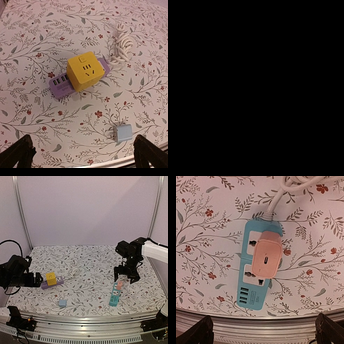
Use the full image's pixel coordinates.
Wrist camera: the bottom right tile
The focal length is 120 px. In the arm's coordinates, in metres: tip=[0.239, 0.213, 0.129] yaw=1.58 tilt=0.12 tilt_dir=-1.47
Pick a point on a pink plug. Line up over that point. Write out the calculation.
Pink plug: pixel (267, 258)
Going straight down, the gripper lands at: (272, 261)
Error right in the picture ≈ -0.002 m
Error up in the picture ≈ 0.038 m
Picture right, in the arm's axes = (cos(yaw), sin(yaw)) = (cos(1.58), sin(1.58)) = (-0.009, 1.000)
Picture up, in the arm's axes = (-sin(yaw), cos(yaw)) = (-1.000, -0.009)
Move = error right × picture right + error up × picture up = -0.002 × (-0.009, 1.000) + 0.038 × (-1.000, -0.009) = (-0.038, -0.002) m
Target = tip + move = (0.239, 0.213) + (-0.038, -0.002) = (0.201, 0.211) m
Length of the move = √((-0.038)² + (-0.002)²) = 0.038 m
Lined up to begin with (within 0.02 m)? 0.038 ≥ 0.02, so no
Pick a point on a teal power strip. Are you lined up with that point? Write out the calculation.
Teal power strip: pixel (254, 295)
Going straight down, the gripper lands at: (272, 261)
Error right in the picture ≈ -0.027 m
Error up in the picture ≈ -0.050 m
Picture right, in the arm's axes = (cos(yaw), sin(yaw)) = (cos(1.58), sin(1.58)) = (-0.009, 1.000)
Picture up, in the arm's axes = (-sin(yaw), cos(yaw)) = (-1.000, -0.009)
Move = error right × picture right + error up × picture up = -0.027 × (-0.009, 1.000) + (-0.050) × (-1.000, -0.009) = (0.050, -0.027) m
Target = tip + move = (0.239, 0.213) + (0.050, -0.027) = (0.289, 0.186) m
Length of the move = √(0.050² + (-0.027)²) = 0.057 m
Lined up (within 0.02 m)? 0.057 ≥ 0.02, so no
